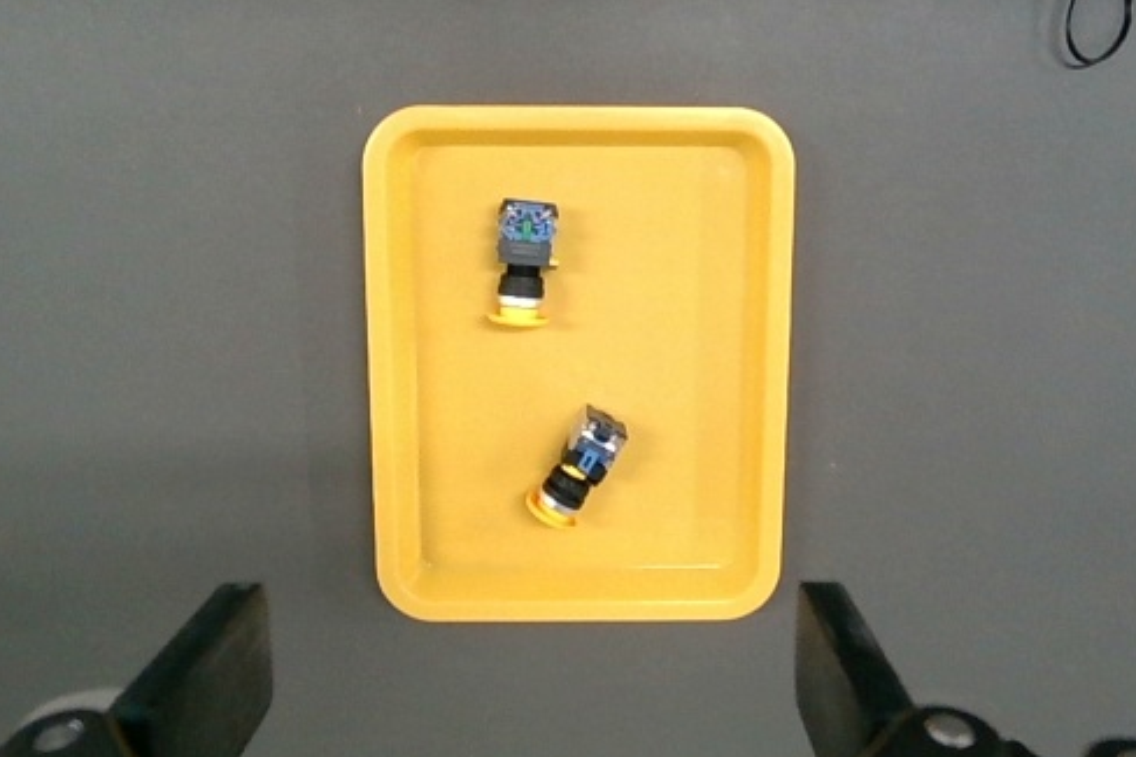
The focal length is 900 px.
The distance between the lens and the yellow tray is 59.2 centimeters.
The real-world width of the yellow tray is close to 26.4 centimeters.
